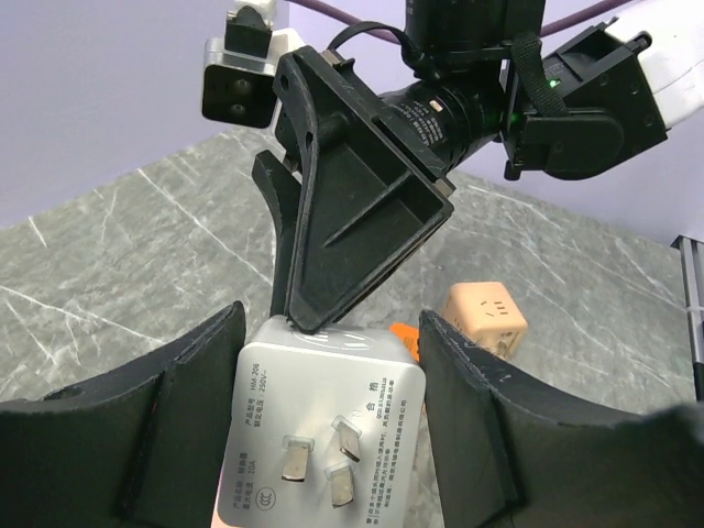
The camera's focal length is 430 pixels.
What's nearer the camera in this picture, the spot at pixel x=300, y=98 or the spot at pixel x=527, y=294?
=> the spot at pixel x=300, y=98
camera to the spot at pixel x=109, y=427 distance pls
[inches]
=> ~2.6 inches
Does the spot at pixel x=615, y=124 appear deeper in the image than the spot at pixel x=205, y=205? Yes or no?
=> no
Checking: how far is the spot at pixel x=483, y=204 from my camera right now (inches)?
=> ~25.2 inches
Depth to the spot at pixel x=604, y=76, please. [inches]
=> ~8.6 inches
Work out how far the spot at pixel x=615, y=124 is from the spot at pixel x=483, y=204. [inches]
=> ~16.6 inches
